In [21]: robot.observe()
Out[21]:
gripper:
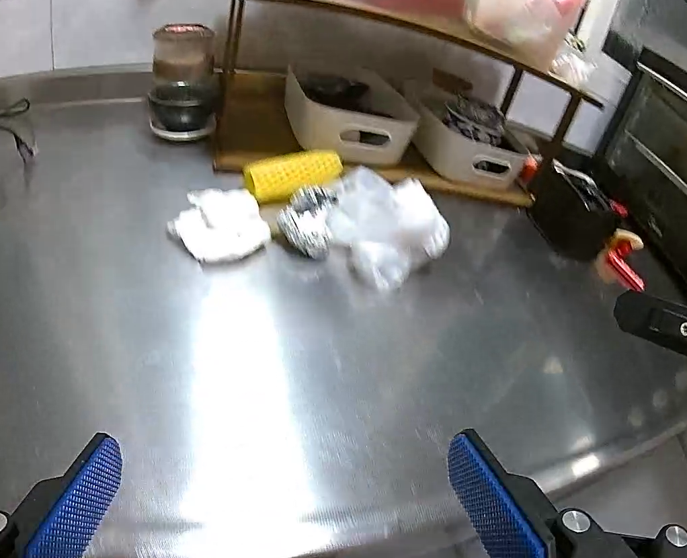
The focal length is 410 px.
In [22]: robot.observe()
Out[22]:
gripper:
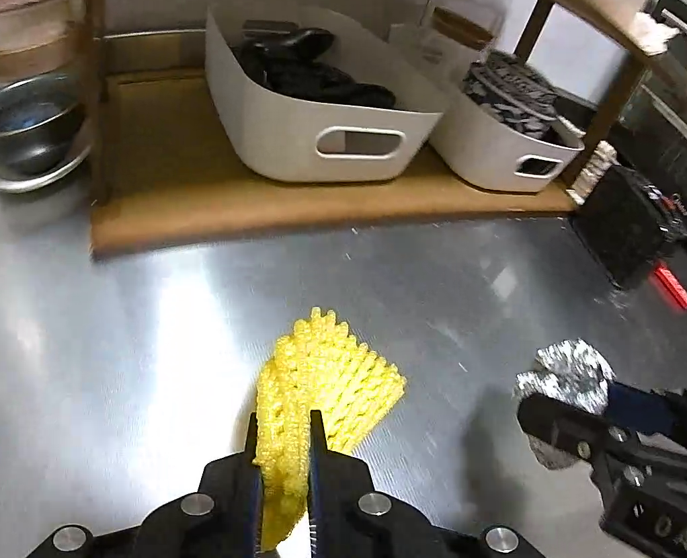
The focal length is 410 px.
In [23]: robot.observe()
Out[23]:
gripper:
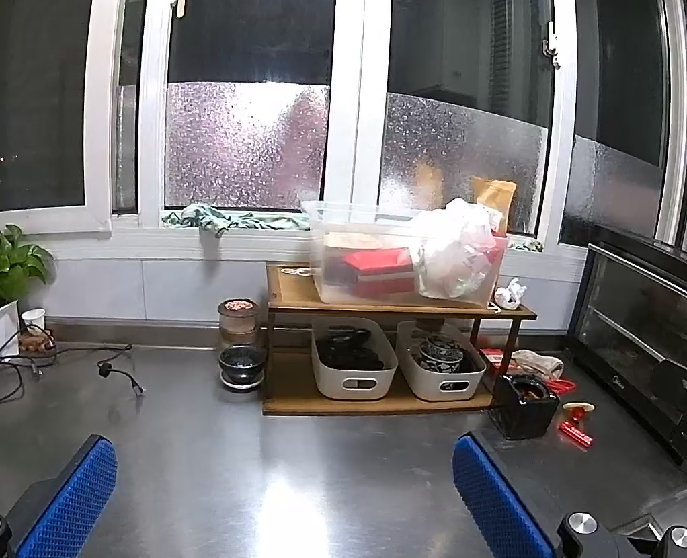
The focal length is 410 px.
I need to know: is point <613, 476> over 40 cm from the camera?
yes

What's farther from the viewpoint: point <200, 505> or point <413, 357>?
point <413, 357>

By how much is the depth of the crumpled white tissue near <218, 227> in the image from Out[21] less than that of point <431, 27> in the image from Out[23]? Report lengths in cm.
44.6 cm

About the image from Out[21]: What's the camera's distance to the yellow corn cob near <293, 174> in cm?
38.2 cm

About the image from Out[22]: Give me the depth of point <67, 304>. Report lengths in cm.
17.3 cm

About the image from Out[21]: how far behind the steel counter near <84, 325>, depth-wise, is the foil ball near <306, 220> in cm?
9.6 cm

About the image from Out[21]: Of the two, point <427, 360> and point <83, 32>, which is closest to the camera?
point <427, 360>

